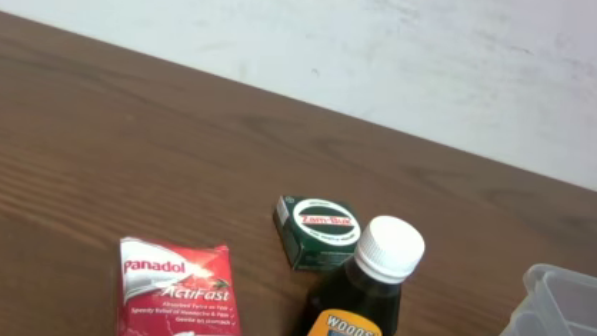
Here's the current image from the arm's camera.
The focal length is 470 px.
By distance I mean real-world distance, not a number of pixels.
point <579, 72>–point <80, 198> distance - 23 in
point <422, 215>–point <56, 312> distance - 14 in
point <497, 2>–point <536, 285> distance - 16 in
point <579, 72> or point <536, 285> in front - Point <536, 285>
